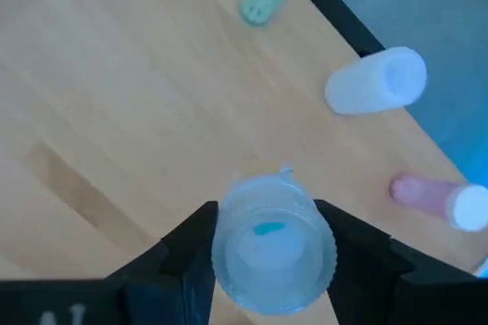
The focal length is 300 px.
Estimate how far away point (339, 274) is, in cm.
8.0
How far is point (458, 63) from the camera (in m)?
1.286
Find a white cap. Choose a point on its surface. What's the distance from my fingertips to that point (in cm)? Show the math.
Where the fingertips would meet: pixel (261, 216), depth ≈ 10.9 cm
White cap: pixel (471, 200), depth ≈ 17.1 cm
Ahead = object depth − fingertip depth = 17.1 − 10.9 = 6.2 cm
Right of the fingertips ≈ 12.7 cm
Down from the fingertips ≈ 0.2 cm
Straight-line distance = √(ahead² + right² + down²) = √(6.2² + 12.7² + 0.2²) = 14.1 cm
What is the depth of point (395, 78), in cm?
15.9
